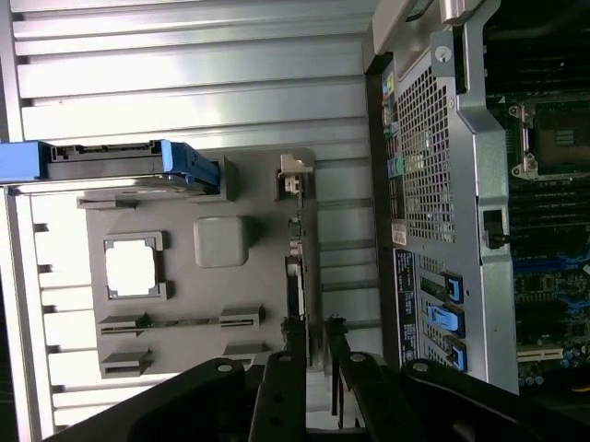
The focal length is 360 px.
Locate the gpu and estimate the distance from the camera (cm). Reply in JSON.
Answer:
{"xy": [295, 267], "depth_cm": 27.8}

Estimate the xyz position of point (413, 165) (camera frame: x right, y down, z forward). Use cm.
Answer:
(9.0, -4.6, 27.4)

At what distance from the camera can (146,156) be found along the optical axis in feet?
0.638

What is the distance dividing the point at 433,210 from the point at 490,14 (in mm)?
116

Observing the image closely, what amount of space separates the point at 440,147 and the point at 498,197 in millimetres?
52

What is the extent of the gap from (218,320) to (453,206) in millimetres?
228

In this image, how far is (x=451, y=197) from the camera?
21.6 cm

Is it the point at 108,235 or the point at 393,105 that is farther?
the point at 108,235

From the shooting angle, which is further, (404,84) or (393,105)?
(393,105)

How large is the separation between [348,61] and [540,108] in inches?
7.28

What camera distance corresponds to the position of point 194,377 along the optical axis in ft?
0.311

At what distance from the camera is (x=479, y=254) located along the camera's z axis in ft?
0.617

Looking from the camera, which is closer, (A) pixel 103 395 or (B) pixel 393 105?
(B) pixel 393 105

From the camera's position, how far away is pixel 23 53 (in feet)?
1.143

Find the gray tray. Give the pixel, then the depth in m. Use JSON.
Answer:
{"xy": [184, 295], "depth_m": 0.346}

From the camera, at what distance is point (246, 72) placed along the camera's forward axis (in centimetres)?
34.6

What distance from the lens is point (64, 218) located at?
0.353 m

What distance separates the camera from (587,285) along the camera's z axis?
13.51 inches

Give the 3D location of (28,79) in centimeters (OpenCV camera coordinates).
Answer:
(-25.9, -14.2, 34.9)
